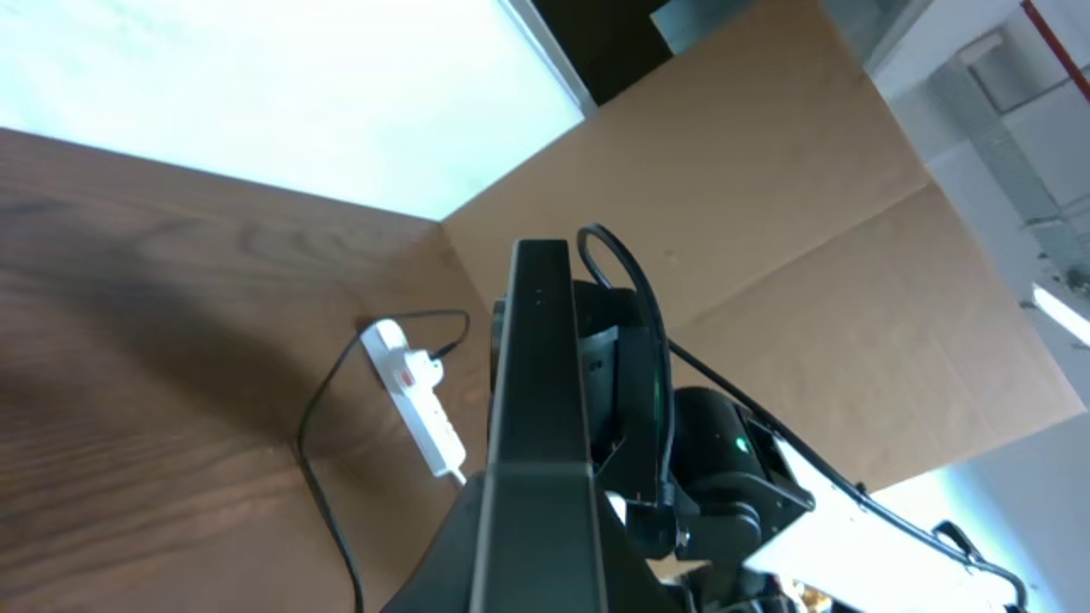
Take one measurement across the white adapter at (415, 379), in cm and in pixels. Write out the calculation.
Real span ≈ 21.4 cm
Opposite edges: (383, 318), (461, 466)
Span in the image = √((461 - 383)² + (466 - 318)²) = 167 px
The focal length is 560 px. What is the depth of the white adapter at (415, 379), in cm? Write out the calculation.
Distance from the camera = focal length · real span / span in the image = 560 · 21.4 / 167 = 71.8 cm
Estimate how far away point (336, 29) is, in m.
0.521
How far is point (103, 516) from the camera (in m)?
0.348
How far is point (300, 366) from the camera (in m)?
0.578
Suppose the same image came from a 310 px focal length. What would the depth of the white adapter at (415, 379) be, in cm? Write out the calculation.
Distance from the camera = focal length · real span / span in the image = 310 · 21.4 / 167 = 39.7 cm
